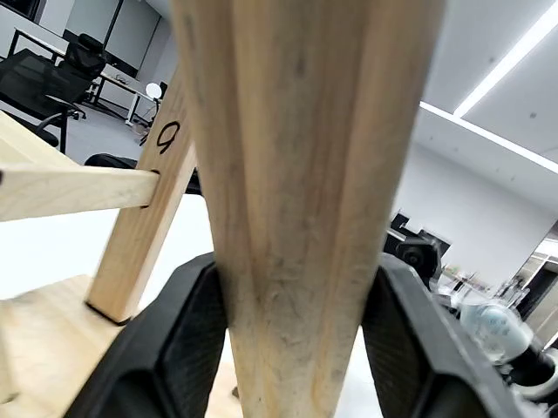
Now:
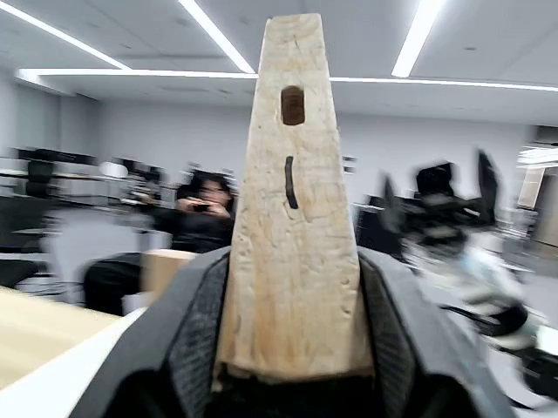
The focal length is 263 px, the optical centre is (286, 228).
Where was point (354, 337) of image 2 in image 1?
moved
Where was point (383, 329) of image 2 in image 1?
on the gripper
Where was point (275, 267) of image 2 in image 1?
moved
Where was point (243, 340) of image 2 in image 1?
moved
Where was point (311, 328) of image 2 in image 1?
moved
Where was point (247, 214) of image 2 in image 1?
moved
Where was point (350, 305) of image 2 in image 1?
moved
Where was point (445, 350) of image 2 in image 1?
on the gripper
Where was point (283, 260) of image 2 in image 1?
moved
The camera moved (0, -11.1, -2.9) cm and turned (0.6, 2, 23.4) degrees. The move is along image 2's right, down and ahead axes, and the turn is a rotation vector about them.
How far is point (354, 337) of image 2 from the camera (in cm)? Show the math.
Match in image 1: it moved, so can't triangulate
Depth ≈ 7.0 cm
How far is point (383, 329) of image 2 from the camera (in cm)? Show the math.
Match in image 1: it moves with the camera, so can't triangulate
Depth ≈ 6.5 cm
